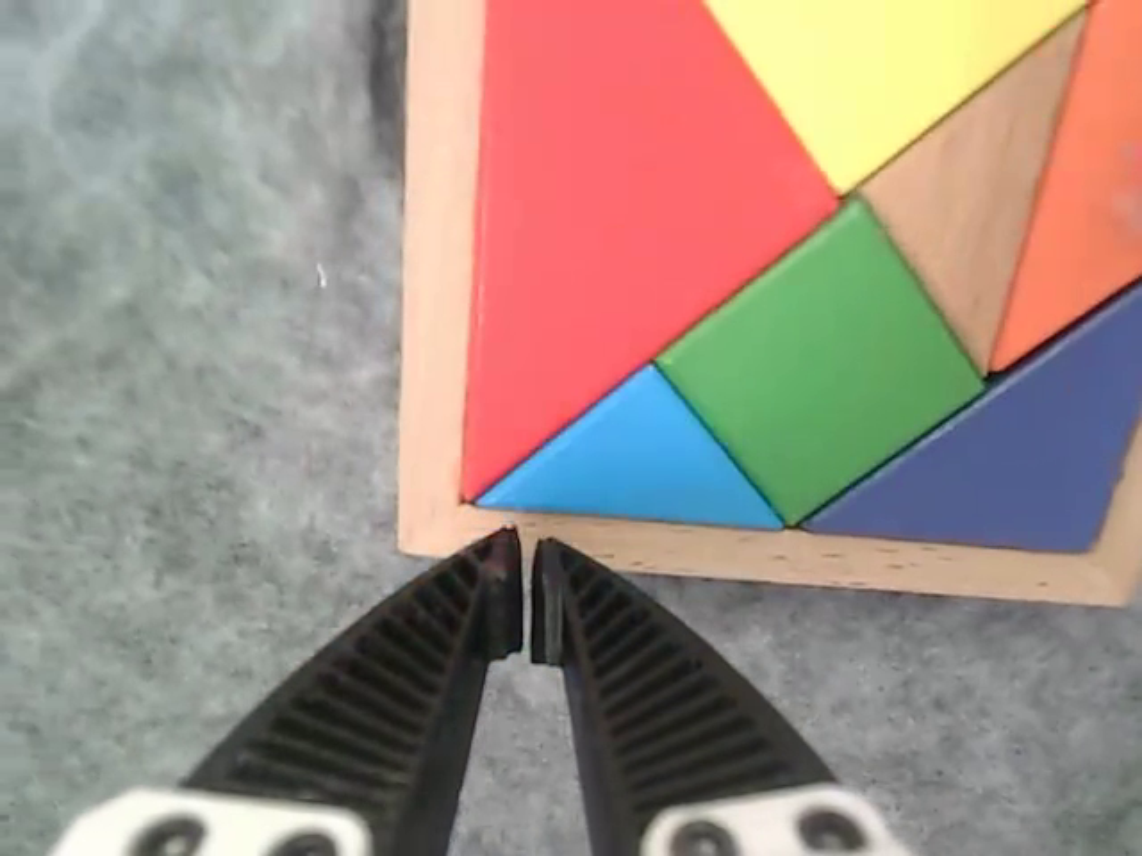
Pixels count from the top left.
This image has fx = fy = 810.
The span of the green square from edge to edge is 40 mm.
